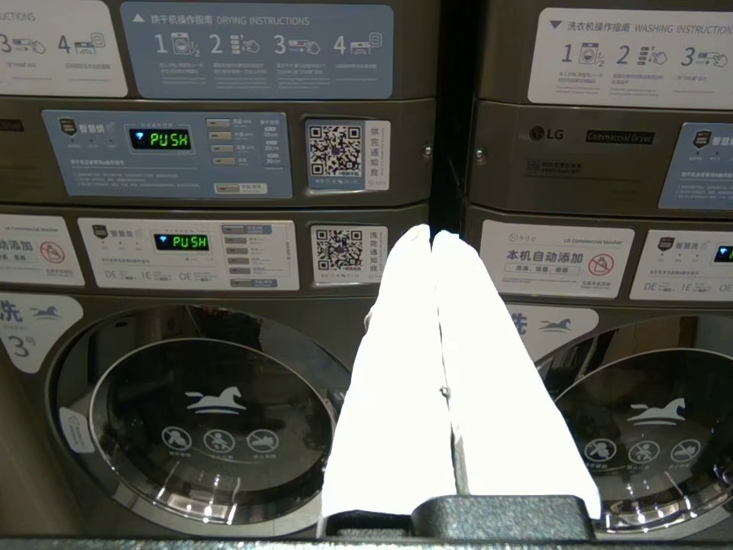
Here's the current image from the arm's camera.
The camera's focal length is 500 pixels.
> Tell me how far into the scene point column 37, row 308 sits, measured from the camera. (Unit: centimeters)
75.7 cm.
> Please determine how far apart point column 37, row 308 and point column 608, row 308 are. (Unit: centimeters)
81.3 cm.
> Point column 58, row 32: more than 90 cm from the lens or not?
No.
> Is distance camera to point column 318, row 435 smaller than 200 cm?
Yes.
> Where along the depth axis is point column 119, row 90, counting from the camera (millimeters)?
577 mm.
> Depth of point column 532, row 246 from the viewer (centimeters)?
65.6 cm.
